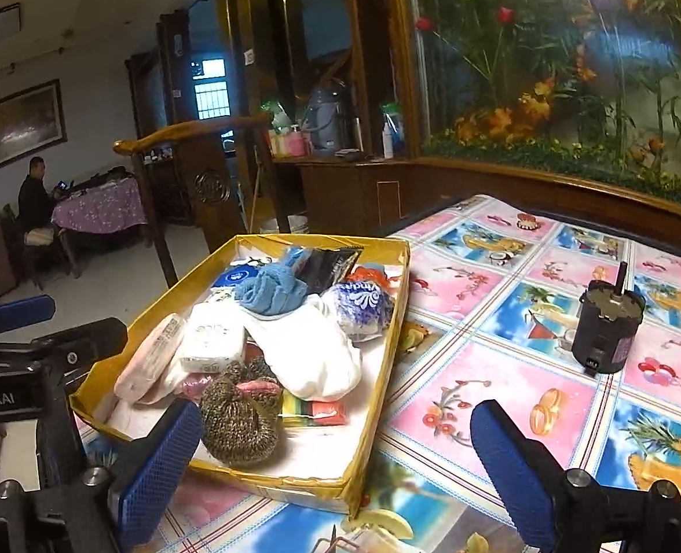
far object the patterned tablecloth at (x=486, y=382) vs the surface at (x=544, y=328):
surface at (x=544, y=328)
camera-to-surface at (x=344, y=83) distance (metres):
1.819
